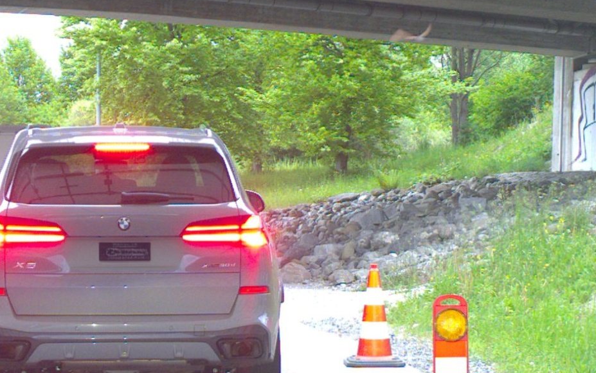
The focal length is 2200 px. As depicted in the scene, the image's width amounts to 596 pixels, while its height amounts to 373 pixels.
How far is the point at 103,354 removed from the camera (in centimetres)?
1257

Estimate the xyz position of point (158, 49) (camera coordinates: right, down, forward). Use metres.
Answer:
(-3.45, -3.36, 54.48)

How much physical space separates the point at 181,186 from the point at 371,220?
26472 millimetres

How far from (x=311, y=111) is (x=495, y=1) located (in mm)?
15651

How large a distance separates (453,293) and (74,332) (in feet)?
36.1

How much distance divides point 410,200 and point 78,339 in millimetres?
31861

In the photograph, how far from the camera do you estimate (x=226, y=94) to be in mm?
54879

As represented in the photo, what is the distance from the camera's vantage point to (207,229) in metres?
12.8

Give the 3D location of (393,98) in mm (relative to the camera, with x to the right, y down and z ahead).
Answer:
(2320, -2116, 53396)

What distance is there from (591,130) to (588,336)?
2849cm

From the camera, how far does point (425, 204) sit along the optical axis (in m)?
39.8

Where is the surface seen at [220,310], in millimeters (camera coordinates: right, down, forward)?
(-448, 713, 12713)

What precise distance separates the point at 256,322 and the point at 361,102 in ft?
132

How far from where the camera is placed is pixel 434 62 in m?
53.1

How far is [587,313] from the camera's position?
64.2 feet

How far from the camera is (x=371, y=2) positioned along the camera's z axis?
4184 centimetres

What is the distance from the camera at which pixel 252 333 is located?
12.8m

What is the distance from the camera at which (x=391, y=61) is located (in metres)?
53.1
